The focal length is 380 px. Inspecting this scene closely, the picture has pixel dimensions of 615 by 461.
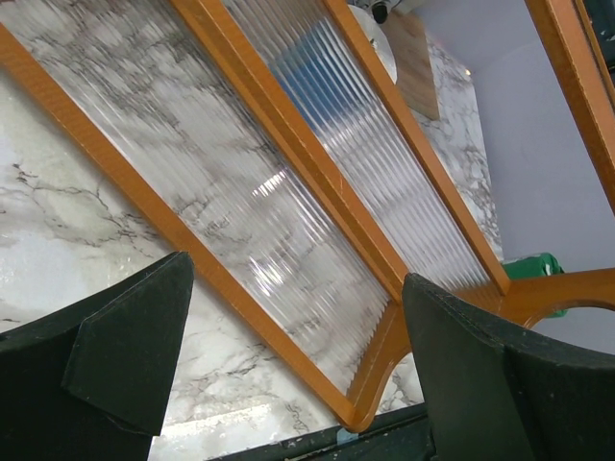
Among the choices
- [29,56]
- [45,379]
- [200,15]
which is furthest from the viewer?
[29,56]

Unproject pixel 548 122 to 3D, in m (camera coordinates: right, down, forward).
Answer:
(0.526, -0.249, 0.822)

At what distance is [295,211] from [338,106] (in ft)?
0.553

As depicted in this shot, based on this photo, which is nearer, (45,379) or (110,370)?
(45,379)

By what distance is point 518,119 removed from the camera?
2.854 feet

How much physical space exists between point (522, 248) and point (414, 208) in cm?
62.8

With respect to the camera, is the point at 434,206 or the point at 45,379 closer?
the point at 45,379

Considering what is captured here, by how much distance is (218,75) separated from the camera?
398mm

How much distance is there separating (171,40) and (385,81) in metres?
0.216

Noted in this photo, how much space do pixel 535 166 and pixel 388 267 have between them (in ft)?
2.423

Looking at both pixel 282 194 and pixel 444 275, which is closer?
pixel 444 275

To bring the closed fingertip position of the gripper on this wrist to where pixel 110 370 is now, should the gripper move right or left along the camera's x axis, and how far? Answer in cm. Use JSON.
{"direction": "left", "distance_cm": 4.2}

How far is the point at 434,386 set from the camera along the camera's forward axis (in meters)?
0.109

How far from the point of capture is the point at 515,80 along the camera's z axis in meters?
0.887

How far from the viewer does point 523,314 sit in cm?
36.1

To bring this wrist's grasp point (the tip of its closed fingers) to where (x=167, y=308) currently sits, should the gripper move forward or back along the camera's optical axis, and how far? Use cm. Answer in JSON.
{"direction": "back", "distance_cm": 2.4}

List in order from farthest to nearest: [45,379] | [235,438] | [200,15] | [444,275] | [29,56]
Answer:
[444,275]
[235,438]
[29,56]
[200,15]
[45,379]

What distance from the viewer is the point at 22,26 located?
11.11 inches

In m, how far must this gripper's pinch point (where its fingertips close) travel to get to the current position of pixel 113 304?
0.069

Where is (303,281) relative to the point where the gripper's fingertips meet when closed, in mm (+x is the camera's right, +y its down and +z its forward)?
(-1, 33, 267)

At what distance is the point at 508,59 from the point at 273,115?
3.007ft

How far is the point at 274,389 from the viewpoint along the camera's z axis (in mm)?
364

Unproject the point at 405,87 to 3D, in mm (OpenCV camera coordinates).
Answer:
(169, -260, 660)

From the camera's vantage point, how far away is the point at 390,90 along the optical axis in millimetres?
319

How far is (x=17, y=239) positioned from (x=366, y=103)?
27.3 centimetres

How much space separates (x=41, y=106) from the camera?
26.2 cm

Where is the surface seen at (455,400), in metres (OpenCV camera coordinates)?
(0.037, 0.042, 0.094)
